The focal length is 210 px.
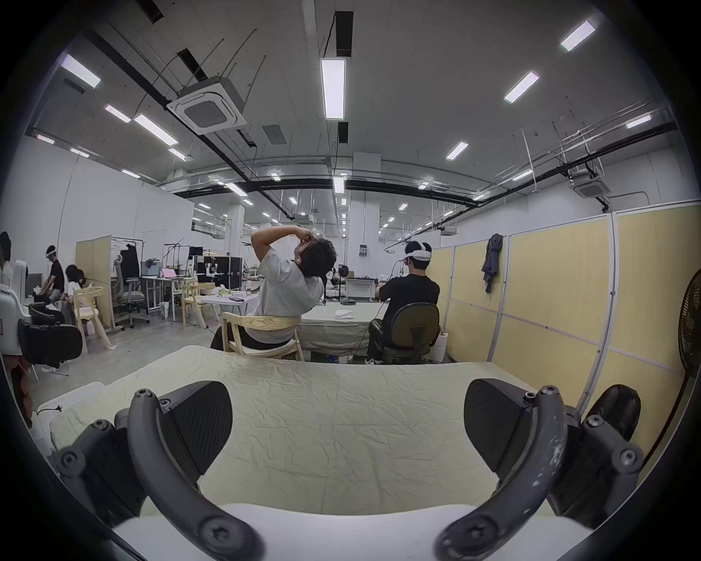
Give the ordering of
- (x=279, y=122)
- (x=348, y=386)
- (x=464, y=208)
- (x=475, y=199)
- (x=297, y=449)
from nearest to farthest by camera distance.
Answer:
(x=297, y=449)
(x=348, y=386)
(x=279, y=122)
(x=475, y=199)
(x=464, y=208)

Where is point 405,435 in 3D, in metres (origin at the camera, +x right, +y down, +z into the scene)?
(0.178, 0.509, 0.547)

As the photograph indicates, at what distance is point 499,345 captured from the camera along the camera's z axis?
1.37 metres

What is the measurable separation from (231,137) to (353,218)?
5.09 metres

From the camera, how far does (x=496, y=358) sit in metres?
1.38

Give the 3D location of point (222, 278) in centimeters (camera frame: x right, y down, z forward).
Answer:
(-403.1, -6.9, 572.6)

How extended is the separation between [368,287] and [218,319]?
4.45 m

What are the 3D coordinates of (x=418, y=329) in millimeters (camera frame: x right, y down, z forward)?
(472, 341, 1384)

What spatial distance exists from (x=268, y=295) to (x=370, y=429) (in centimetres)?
89.2

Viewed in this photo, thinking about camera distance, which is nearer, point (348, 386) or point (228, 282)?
point (348, 386)

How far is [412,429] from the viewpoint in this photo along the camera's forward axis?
0.57 meters

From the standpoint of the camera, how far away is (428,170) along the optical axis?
7.00 meters

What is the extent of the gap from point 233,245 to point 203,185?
9.504 feet

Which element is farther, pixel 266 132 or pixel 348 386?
pixel 266 132

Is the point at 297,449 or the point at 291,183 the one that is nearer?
the point at 297,449

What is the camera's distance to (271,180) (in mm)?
5894

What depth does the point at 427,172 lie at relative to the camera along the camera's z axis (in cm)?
702.5

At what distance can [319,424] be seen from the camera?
0.59 metres

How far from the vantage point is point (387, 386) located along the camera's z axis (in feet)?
2.86

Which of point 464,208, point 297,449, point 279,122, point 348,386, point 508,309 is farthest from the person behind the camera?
point 464,208

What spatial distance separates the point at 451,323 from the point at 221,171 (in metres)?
8.21

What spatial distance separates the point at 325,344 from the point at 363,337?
1.287 ft

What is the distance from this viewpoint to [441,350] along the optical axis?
2.11 m
